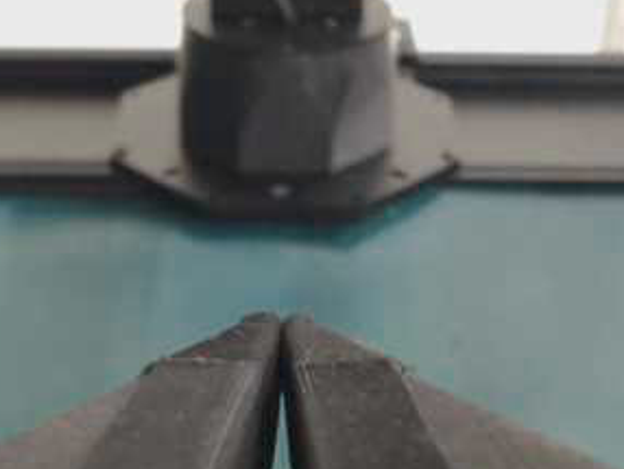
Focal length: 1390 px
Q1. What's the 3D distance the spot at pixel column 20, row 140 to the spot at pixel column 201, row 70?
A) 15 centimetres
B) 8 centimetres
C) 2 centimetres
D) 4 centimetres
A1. A

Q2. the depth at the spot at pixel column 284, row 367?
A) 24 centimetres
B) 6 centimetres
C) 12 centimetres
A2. C

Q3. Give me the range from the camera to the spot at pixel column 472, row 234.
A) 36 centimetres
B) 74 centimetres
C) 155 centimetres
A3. B

